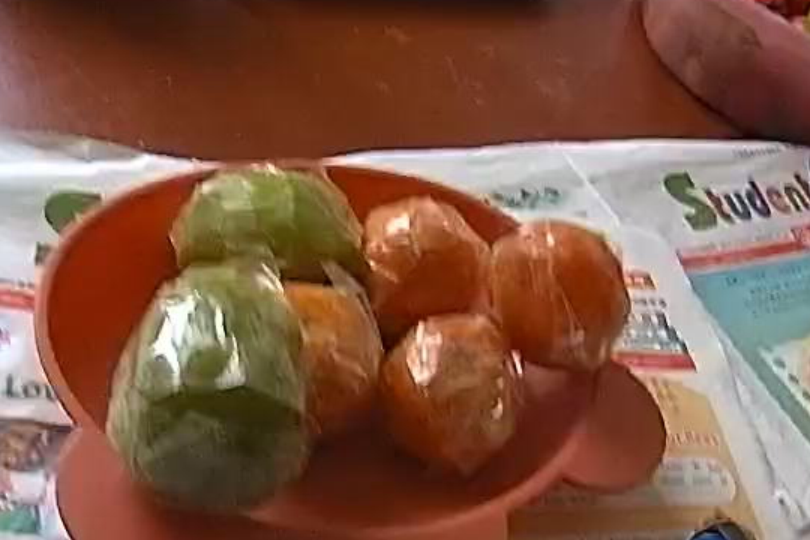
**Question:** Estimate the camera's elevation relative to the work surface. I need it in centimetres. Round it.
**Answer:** The camera is at 20 centimetres.

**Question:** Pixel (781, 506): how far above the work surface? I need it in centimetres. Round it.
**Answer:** Its height is 0 centimetres.

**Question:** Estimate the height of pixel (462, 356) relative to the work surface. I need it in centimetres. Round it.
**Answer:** It's 4 centimetres up.

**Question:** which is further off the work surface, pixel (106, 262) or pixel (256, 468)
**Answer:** It's pixel (256, 468).

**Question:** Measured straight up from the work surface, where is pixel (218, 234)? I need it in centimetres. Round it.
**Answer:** It's 4 centimetres up.

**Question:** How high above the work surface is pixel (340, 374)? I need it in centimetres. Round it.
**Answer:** It's 4 centimetres up.

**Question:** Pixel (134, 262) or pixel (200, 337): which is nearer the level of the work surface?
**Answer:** Pixel (134, 262) is lower.

